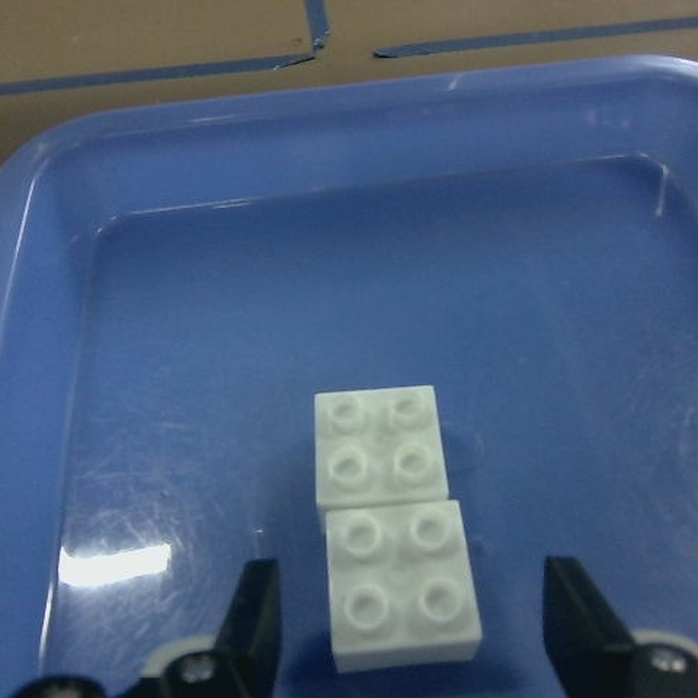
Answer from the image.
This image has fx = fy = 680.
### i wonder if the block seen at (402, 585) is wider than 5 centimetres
Nope

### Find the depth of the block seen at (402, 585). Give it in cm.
14.9 centimetres

